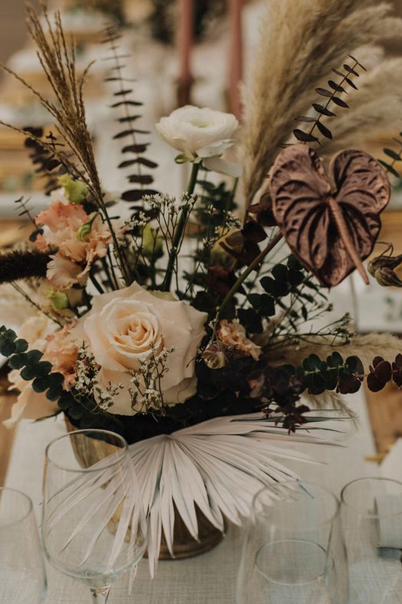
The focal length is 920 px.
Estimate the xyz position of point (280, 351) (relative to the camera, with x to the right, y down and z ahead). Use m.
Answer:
(0.09, 0.05, 1.02)

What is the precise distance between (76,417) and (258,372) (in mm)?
229

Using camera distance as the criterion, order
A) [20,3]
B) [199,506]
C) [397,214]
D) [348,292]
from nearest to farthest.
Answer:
[199,506] → [348,292] → [397,214] → [20,3]

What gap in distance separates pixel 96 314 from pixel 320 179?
0.28 metres

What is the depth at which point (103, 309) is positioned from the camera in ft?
3.06

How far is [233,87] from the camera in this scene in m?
2.08

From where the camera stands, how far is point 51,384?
966 millimetres

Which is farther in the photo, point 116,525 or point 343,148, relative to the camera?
point 343,148

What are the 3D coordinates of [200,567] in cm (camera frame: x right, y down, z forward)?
(0, 30, 105)

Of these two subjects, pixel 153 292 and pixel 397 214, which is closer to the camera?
pixel 153 292

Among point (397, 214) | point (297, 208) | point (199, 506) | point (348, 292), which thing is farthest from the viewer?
point (397, 214)

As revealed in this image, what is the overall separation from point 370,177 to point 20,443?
705 mm

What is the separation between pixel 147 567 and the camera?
1.06m

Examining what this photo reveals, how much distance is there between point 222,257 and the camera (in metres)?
1.05

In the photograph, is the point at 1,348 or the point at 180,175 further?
the point at 180,175

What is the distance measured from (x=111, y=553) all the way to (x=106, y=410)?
160 mm

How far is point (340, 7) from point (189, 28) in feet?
3.85

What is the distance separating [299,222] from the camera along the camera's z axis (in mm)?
778

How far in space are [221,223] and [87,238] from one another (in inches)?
6.5

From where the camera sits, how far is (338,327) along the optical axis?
98 centimetres

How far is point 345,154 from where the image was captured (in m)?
0.80

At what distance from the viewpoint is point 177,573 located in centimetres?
105

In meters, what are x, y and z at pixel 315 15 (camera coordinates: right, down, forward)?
(0.11, -0.28, 0.90)
